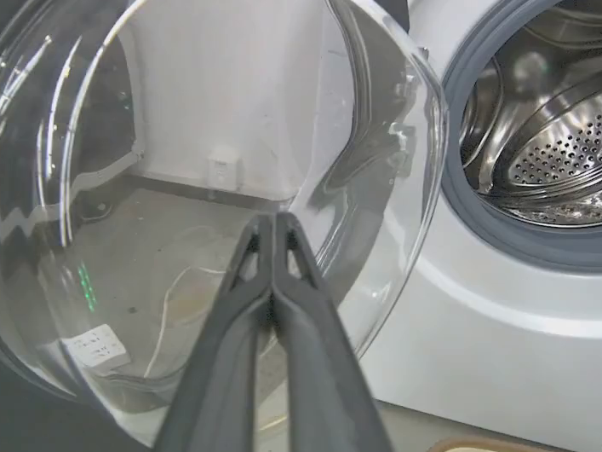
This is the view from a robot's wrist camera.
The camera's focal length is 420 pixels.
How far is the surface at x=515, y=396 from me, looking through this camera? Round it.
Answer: 59 cm
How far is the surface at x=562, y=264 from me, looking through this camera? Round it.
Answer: 50 cm
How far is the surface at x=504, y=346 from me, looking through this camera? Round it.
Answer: 55 cm
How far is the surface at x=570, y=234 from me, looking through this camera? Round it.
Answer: 50 cm
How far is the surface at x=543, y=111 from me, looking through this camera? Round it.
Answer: 75 cm
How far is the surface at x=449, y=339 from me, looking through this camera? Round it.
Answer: 57 cm
